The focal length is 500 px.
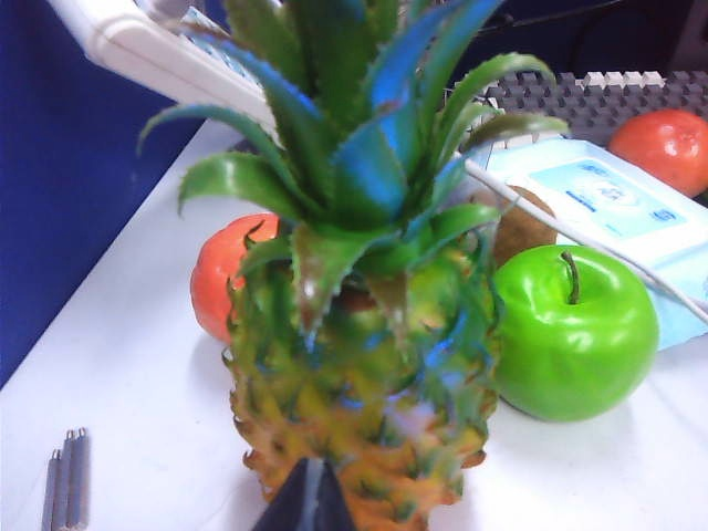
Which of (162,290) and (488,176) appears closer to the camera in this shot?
(488,176)

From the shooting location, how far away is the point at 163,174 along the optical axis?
45.9 cm

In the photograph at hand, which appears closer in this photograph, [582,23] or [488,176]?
[488,176]

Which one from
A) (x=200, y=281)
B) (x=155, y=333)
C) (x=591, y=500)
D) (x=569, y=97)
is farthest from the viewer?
(x=569, y=97)

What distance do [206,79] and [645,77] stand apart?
435 millimetres

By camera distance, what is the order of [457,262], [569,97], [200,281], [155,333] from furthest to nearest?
[569,97] > [155,333] > [200,281] > [457,262]

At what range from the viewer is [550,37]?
1.718 feet

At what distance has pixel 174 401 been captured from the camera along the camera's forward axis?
0.27 m

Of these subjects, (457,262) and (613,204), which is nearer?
(457,262)

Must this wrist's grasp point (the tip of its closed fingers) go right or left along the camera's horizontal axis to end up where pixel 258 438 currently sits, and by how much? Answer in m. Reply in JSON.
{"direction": "left", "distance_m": 0.025}

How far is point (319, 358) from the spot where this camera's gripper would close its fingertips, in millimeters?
44

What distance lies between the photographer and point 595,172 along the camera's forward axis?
365 mm

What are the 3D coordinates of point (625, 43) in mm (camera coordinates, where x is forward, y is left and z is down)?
(526, -274, -233)

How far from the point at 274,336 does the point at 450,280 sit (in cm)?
5.2

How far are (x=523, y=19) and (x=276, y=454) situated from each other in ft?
1.60

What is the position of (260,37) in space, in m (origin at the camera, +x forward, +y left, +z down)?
(0.106, 0.022, -0.048)

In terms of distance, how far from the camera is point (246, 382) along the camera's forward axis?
152 mm

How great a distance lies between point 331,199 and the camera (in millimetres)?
121

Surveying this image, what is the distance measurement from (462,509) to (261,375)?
12.4 cm

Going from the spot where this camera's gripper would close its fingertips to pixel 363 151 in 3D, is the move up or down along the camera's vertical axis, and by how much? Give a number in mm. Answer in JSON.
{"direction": "up", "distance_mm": 63}

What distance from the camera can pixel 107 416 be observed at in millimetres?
258

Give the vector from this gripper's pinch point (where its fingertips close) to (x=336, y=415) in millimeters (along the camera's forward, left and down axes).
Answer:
(49, -2, 5)

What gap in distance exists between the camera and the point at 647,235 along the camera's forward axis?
0.995 feet

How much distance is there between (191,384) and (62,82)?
20.7cm

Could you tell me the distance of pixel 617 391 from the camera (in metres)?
0.22

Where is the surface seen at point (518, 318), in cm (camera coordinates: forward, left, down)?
(22.1, -6.8, 2.3)

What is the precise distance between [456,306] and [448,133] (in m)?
0.05
